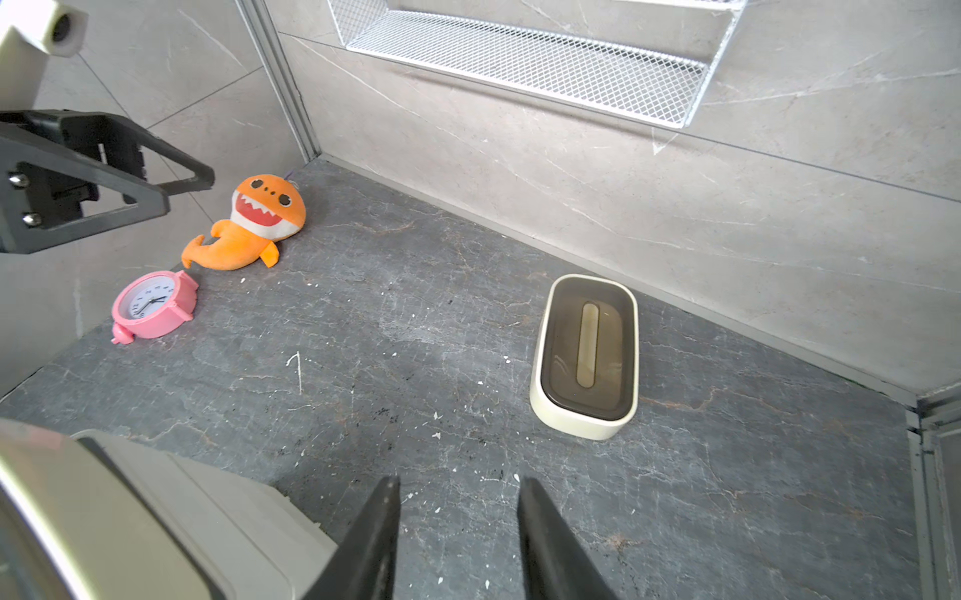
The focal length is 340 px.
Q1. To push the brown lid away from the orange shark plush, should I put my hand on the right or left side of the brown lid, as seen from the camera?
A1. left

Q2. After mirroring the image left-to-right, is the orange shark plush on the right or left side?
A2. right

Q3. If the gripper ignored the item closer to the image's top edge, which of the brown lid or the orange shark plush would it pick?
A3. the brown lid

